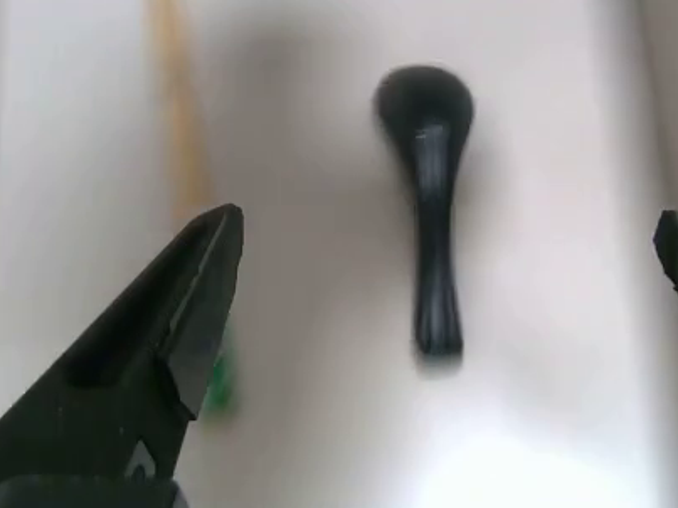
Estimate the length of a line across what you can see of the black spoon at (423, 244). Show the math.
Real span ~ 13.8 cm
Edges: (423, 66), (423, 357)
Span in pixels = 357 - 66 = 291 px
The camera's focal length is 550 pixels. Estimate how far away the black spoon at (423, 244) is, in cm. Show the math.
Distance = focal length * real span / span in pixels = 550 * 13.8 / 291 = 26.1 cm
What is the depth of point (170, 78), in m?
0.271
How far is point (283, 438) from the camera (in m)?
0.244
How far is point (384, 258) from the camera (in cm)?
26.4
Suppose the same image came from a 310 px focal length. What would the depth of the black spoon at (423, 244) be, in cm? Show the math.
Distance = focal length * real span / span in pixels = 310 * 13.8 / 291 = 14.7 cm
